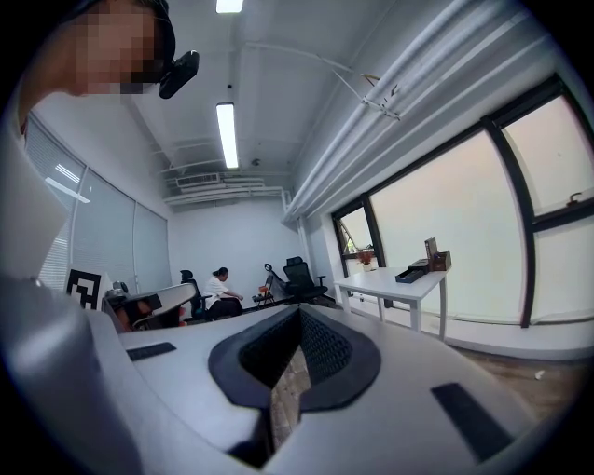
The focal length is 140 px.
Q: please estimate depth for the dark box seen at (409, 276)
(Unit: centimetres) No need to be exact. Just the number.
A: 79
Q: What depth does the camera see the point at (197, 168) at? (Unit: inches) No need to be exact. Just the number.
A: 99
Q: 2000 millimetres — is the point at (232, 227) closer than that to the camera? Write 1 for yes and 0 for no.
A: 0
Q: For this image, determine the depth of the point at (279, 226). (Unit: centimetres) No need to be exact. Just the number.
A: 342
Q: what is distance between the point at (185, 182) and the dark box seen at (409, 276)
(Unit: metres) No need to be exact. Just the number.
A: 3.71
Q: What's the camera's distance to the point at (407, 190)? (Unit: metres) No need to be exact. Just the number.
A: 1.31
